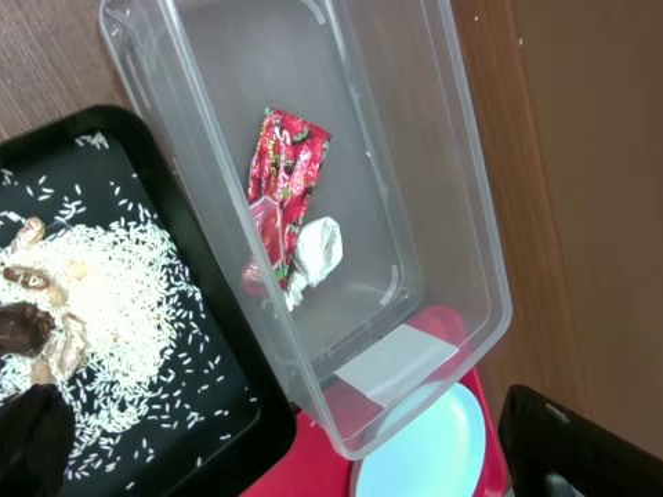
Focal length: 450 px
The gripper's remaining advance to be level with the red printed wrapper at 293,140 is 26 centimetres.
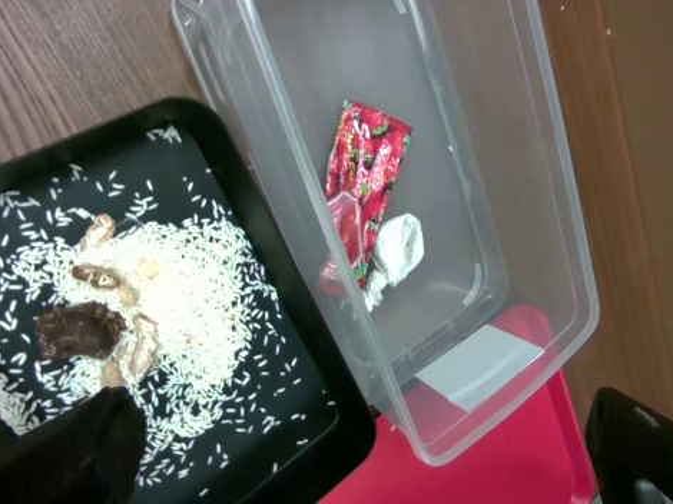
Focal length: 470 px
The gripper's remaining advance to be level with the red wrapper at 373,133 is 26 centimetres.
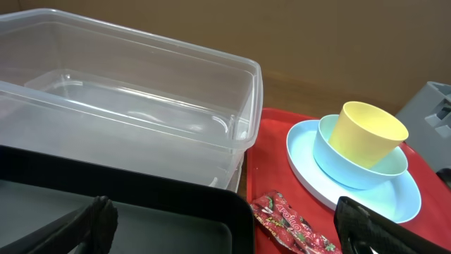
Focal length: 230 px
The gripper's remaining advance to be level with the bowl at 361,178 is 16 centimetres.
